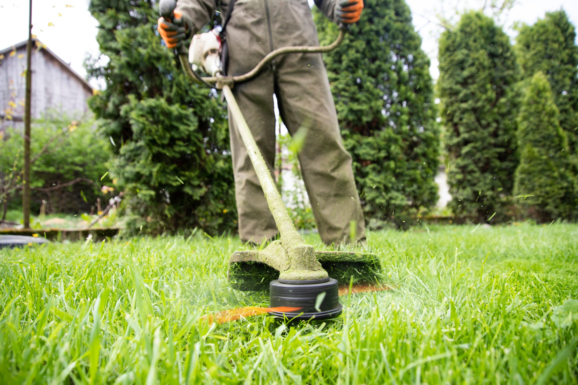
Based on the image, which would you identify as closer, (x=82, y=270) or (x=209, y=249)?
(x=82, y=270)

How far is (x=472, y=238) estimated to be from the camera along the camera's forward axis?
8.37 ft

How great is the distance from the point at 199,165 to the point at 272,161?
1.49 meters

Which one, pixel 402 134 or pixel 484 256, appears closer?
pixel 484 256

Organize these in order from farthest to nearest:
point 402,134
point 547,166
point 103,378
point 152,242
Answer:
point 547,166
point 402,134
point 152,242
point 103,378

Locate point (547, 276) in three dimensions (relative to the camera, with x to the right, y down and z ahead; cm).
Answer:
(104, 34, 139)

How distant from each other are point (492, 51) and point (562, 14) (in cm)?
247

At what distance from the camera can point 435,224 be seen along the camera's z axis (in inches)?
192

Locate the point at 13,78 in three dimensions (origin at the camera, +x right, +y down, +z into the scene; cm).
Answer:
(-861, -357, 1084)

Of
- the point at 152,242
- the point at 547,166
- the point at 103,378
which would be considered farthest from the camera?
the point at 547,166

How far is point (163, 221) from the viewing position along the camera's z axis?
3.43 metres

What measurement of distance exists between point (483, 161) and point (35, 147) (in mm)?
9876

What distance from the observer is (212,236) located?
11.2 feet

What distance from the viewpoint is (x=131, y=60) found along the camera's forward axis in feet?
10.8

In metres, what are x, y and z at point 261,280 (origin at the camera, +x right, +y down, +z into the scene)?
(-0.10, 0.31, 1.22)

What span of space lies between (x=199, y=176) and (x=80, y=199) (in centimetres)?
715

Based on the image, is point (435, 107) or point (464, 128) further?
point (464, 128)

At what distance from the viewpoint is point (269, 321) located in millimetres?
901

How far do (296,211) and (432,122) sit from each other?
2.13 metres

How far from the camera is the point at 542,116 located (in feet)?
18.9

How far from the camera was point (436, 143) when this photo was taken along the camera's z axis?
176 inches

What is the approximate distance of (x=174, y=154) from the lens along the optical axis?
3301 mm

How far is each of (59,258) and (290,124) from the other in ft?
4.49
